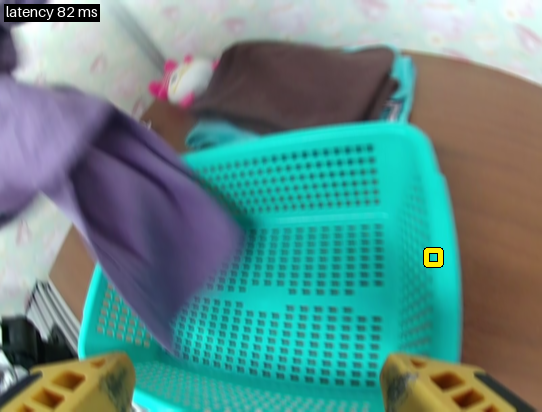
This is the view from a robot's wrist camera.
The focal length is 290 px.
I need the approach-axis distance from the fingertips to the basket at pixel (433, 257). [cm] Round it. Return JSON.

{"value_cm": 8}

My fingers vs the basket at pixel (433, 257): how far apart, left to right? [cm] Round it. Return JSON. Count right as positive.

{"right_cm": 11}

